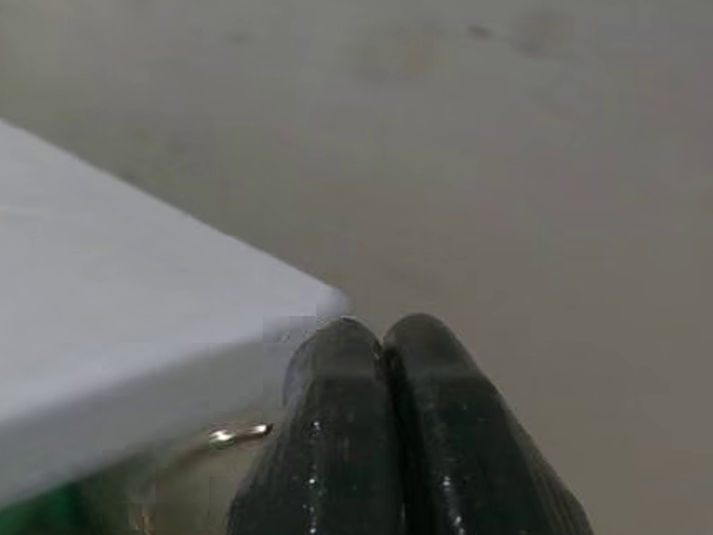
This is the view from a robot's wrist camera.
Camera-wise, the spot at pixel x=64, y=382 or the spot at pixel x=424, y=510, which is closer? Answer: The spot at pixel x=424, y=510 is closer.
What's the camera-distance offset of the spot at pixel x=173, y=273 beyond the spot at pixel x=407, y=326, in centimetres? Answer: It's 31.7 centimetres farther away.
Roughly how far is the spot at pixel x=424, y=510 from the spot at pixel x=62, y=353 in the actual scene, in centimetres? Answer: It's about 29.1 centimetres.
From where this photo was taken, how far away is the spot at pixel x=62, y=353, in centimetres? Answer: 31.3 centimetres, roughly.
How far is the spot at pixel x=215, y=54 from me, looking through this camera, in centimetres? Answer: Roughly 81.1 centimetres from the viewpoint.
